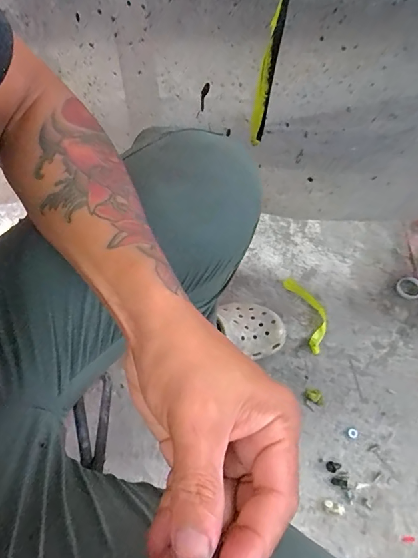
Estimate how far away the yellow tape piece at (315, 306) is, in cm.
75.1
